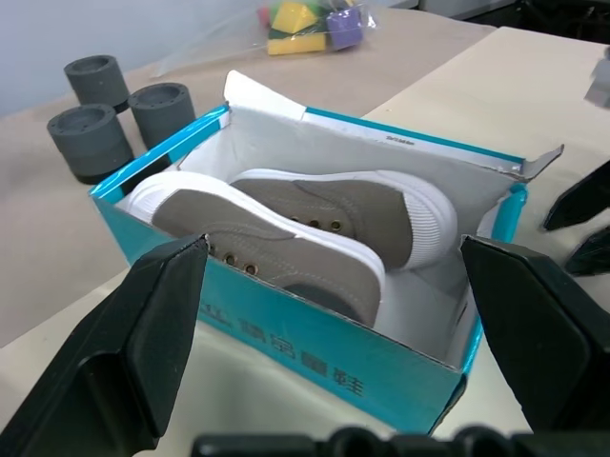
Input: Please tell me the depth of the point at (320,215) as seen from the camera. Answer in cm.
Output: 23.8 centimeters
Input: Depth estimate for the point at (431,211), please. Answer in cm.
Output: 20.8 centimeters
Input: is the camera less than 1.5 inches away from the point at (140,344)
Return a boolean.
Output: false
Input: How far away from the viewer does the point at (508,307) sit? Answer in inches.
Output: 3.1 inches
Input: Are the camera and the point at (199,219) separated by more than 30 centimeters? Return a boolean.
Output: false
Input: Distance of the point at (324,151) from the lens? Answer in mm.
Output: 255 millimeters
